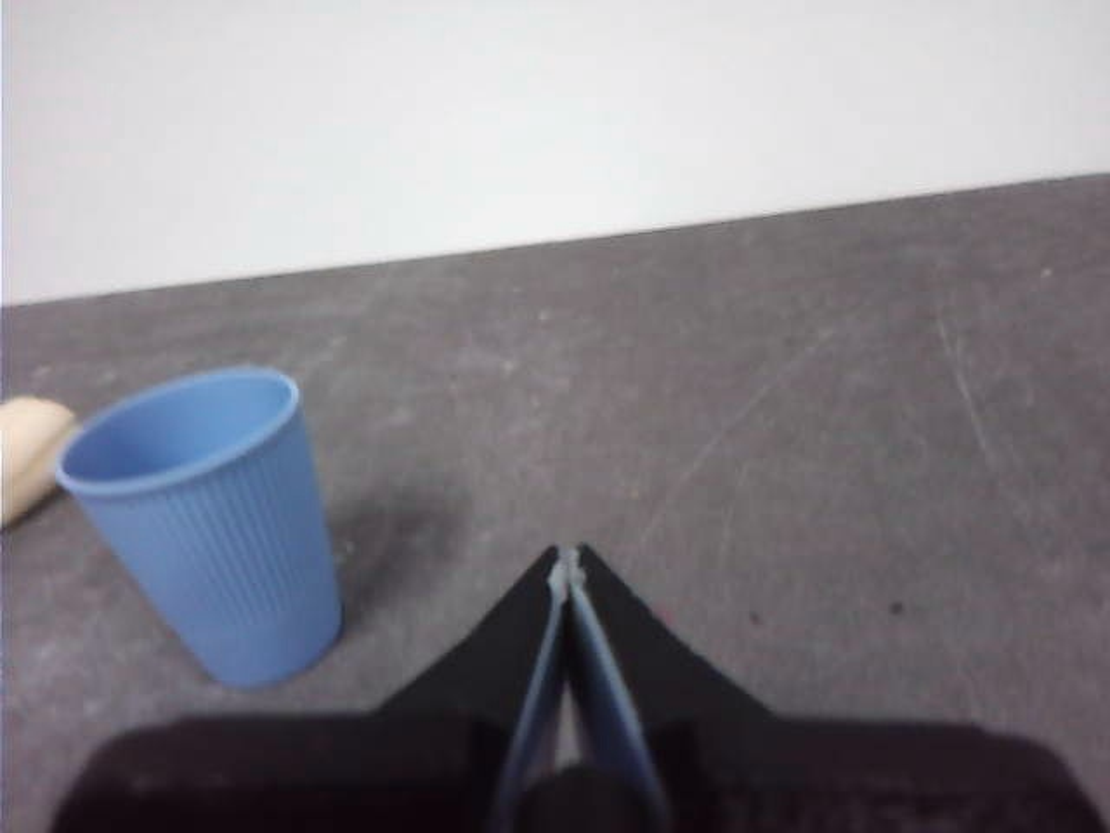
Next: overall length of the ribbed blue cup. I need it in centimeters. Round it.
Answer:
12 cm
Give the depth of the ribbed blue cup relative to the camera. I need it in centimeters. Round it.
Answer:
26 cm
